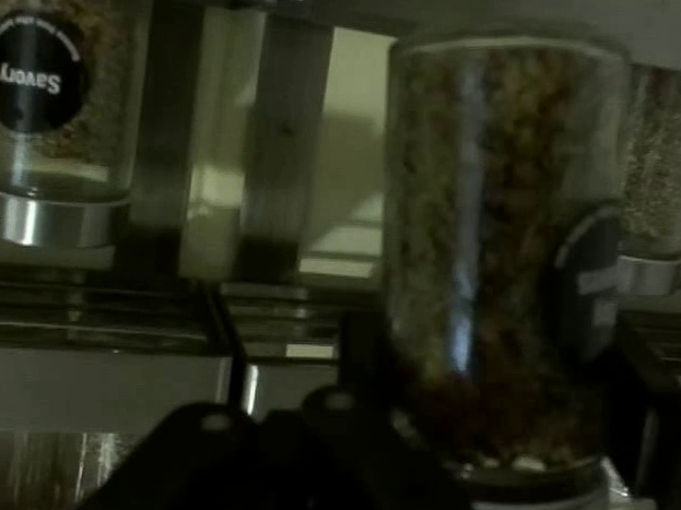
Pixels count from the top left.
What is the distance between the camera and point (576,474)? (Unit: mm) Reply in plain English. Looks like 142 millimeters.
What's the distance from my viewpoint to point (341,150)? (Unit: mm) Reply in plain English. About 317 millimeters from the camera.
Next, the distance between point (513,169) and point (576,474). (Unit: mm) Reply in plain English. Roughly 55 millimeters in a straight line.
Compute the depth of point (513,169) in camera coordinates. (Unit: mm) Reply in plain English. The depth is 136 millimeters.
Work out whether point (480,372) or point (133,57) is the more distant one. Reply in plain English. It's point (133,57).
